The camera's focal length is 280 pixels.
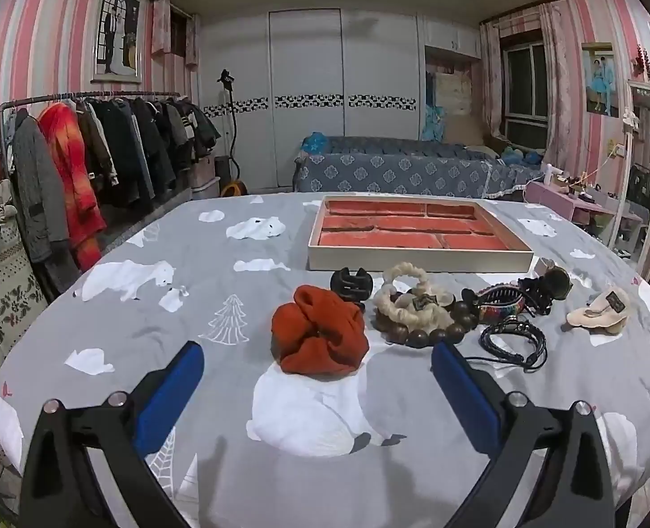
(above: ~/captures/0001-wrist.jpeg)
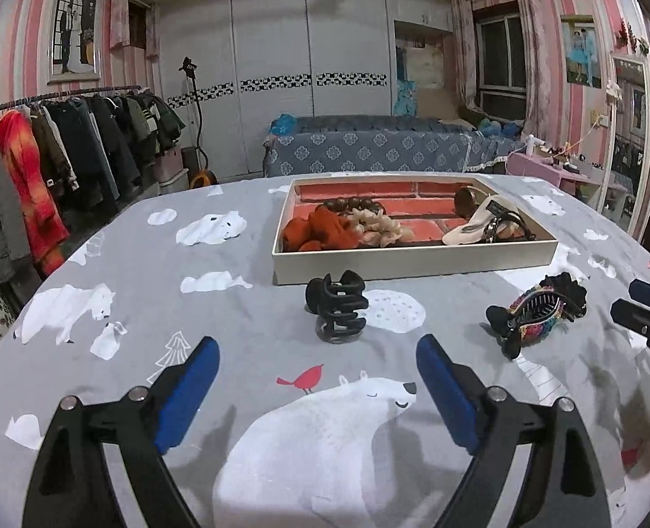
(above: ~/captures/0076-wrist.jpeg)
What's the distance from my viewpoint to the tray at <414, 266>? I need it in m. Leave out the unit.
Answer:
0.251
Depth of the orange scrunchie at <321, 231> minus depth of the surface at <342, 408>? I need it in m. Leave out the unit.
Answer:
0.104
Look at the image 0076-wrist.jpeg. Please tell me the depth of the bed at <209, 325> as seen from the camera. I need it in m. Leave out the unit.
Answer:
0.215
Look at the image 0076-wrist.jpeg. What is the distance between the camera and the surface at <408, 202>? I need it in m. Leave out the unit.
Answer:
0.415
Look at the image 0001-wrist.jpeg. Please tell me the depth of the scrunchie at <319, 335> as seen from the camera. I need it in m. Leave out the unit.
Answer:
0.212
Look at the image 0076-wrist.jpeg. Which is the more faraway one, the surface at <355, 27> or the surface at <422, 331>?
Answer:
surface at <355, 27>
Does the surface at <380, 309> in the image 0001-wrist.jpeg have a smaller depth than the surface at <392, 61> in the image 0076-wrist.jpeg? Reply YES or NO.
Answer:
YES
